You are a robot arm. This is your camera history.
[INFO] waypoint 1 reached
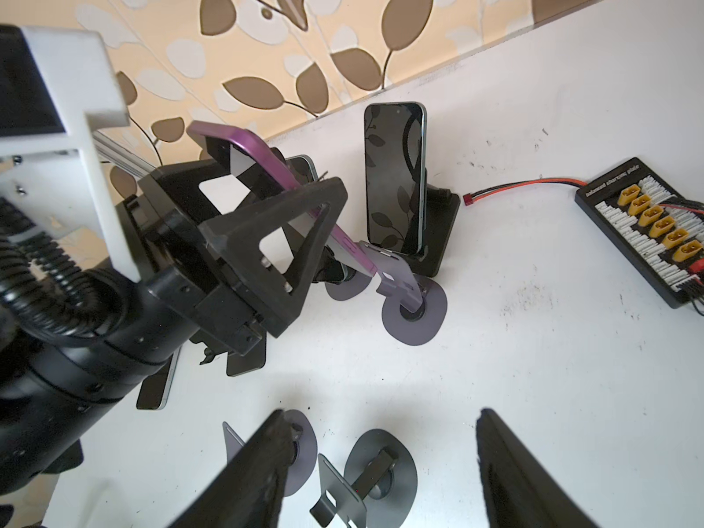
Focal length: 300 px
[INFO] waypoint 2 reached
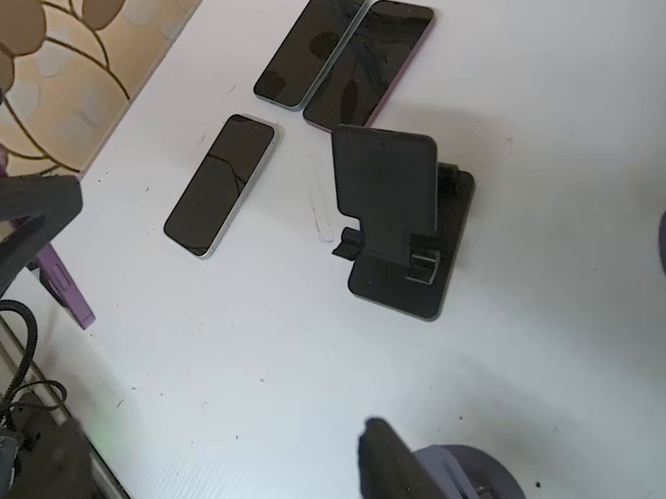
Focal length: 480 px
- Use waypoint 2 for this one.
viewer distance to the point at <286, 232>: 17.7 inches
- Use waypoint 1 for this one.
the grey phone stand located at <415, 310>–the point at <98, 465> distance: 23.9 inches
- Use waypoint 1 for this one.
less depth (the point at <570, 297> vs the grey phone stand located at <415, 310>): the point at <570, 297>
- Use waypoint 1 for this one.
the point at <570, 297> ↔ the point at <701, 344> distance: 4.0 inches
